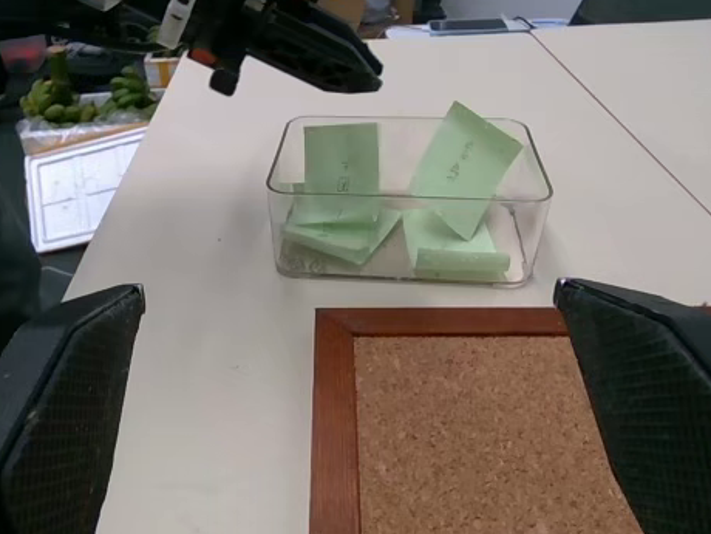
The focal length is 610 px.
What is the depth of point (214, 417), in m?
0.260
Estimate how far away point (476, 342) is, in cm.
28.2
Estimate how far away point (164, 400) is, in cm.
27.1
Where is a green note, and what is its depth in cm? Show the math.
Pixel: (472, 154)
Opposite edges: (427, 151), (494, 189)
Apparent span = √((494 - 427)² + (189 - 151)²) = 77 px
Actual span ≈ 4.6 cm
Distance from the camera = focal length × actual span / apparent span = 610 × 4.6 / 77 = 36.4 cm
